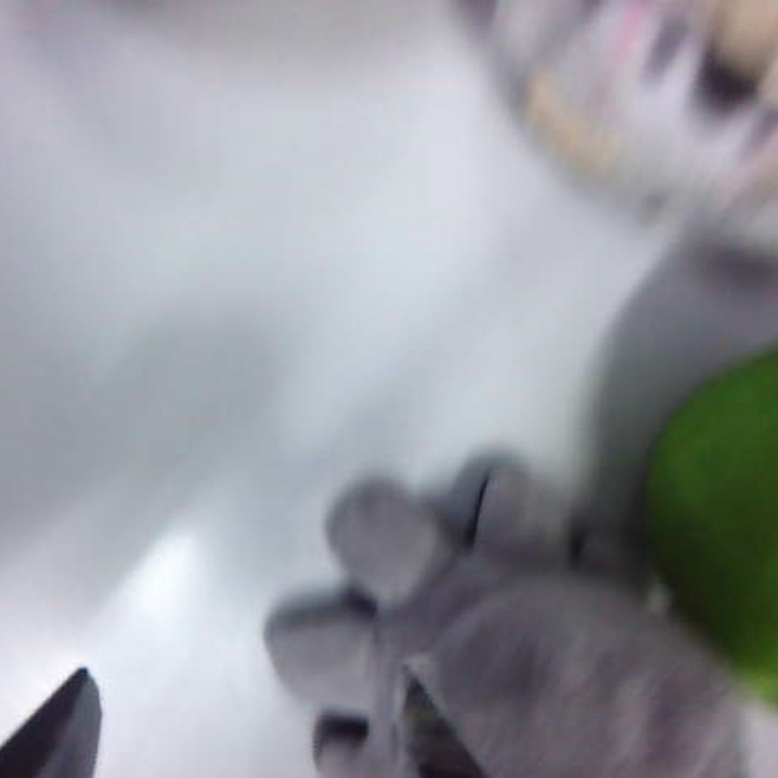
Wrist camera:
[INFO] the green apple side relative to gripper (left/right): right
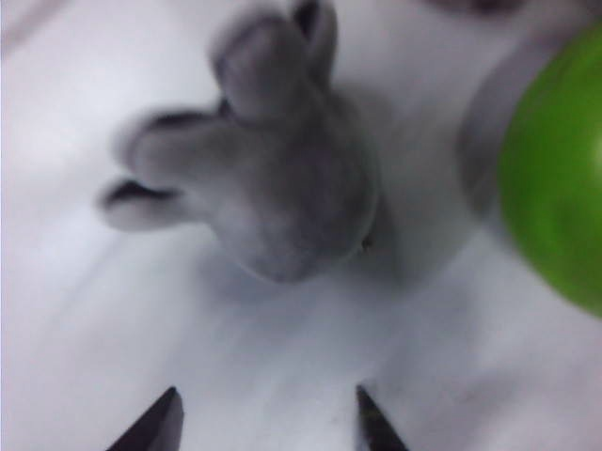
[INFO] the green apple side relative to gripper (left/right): right
